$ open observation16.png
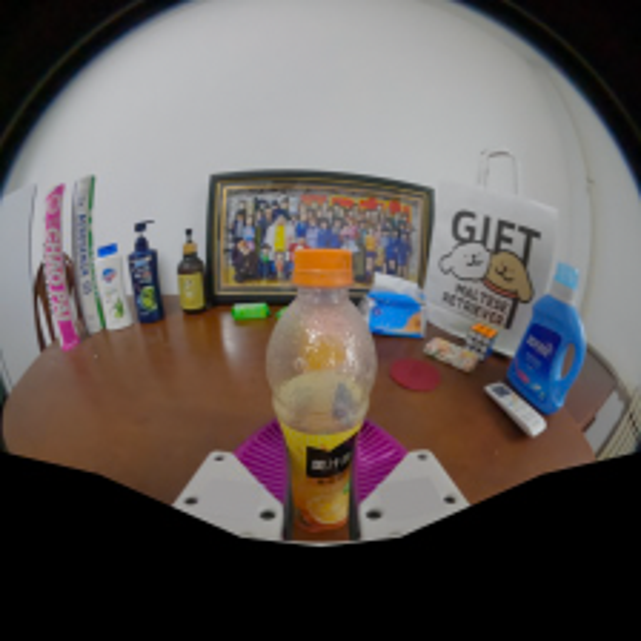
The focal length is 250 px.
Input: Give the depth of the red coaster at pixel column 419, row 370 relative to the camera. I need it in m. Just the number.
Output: 0.410
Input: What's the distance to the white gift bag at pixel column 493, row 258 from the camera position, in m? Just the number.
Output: 0.428
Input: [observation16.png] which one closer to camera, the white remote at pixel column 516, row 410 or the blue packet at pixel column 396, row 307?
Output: white remote
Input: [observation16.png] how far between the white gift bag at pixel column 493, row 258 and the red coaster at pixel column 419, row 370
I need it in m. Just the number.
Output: 0.293
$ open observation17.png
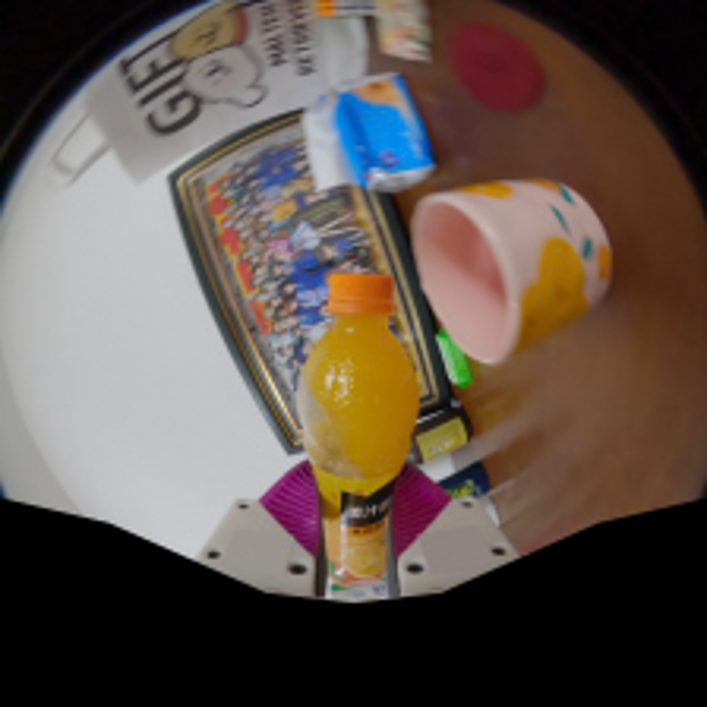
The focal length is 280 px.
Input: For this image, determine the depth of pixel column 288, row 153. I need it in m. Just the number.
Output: 0.359
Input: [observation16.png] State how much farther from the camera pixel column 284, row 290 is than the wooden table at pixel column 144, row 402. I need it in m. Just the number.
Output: 0.363
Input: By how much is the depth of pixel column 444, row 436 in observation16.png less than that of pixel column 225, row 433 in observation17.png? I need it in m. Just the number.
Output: 0.331
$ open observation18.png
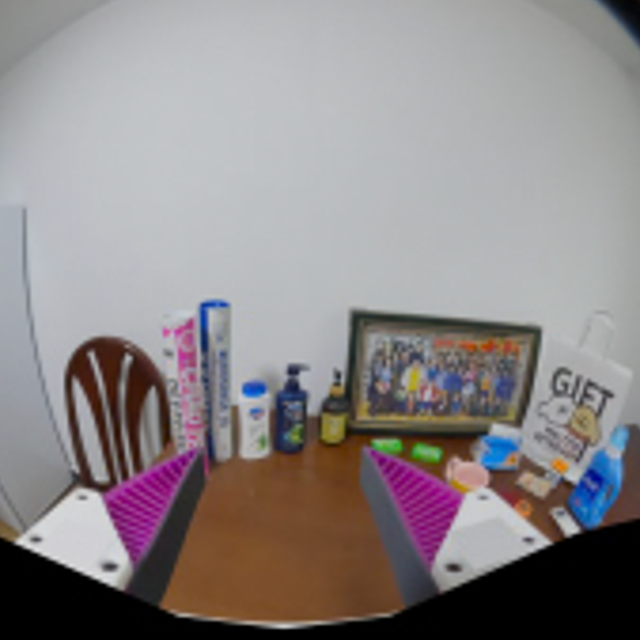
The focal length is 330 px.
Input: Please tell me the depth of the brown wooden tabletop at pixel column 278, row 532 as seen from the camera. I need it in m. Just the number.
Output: 0.557
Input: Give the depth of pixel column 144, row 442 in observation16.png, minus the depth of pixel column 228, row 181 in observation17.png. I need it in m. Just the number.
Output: -0.156
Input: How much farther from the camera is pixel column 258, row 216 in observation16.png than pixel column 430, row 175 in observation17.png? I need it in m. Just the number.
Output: 0.340
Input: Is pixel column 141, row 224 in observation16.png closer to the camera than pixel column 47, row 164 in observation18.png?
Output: Yep.
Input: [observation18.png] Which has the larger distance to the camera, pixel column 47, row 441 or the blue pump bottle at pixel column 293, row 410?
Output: pixel column 47, row 441
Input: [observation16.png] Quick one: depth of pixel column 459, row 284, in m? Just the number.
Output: 0.507
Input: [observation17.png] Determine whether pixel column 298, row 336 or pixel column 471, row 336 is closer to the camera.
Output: pixel column 471, row 336
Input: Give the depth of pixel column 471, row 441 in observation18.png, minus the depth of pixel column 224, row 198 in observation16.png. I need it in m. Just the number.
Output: 0.321
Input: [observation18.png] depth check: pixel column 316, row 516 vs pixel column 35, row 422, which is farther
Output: pixel column 35, row 422
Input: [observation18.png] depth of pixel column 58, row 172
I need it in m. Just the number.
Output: 0.881
